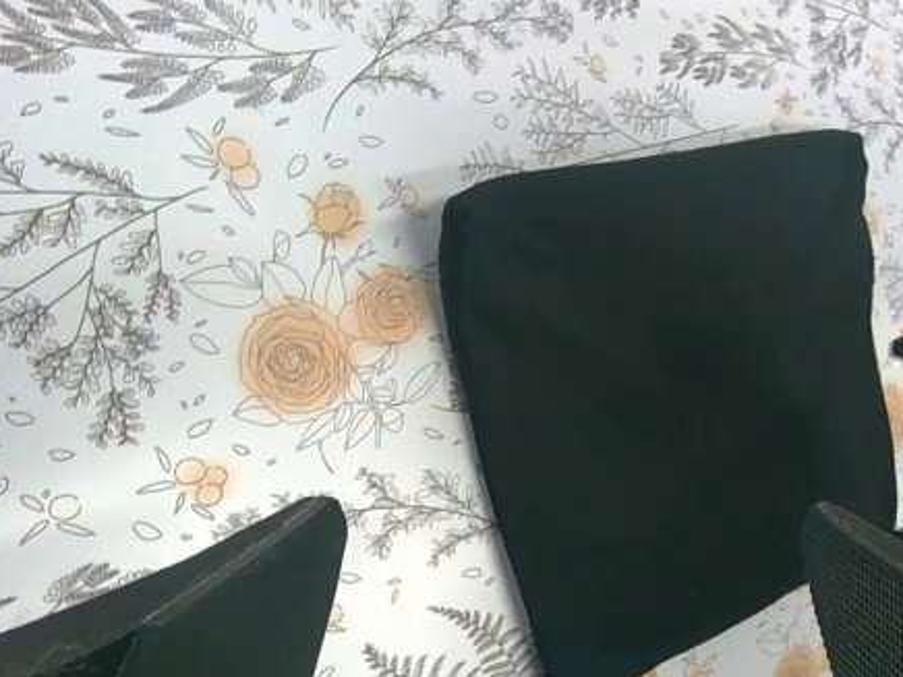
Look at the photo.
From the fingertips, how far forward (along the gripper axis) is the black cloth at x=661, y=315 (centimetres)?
19.7 centimetres
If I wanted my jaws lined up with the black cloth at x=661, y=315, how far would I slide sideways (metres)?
right: 0.041 metres
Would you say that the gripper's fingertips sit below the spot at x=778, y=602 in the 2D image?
no
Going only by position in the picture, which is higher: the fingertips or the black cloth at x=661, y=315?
the black cloth at x=661, y=315
